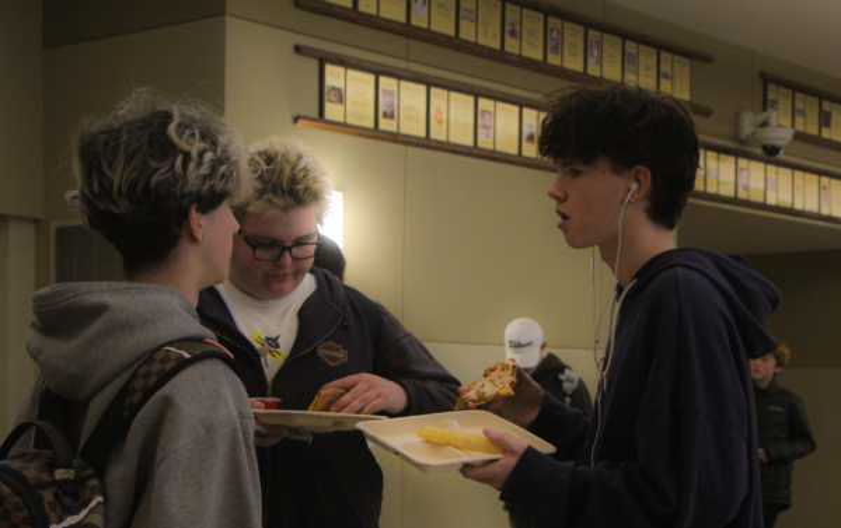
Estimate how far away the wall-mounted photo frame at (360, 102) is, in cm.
434.0
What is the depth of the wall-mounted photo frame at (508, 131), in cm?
505.5
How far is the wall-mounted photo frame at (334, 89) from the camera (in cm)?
421.5
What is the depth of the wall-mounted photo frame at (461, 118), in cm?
482.8
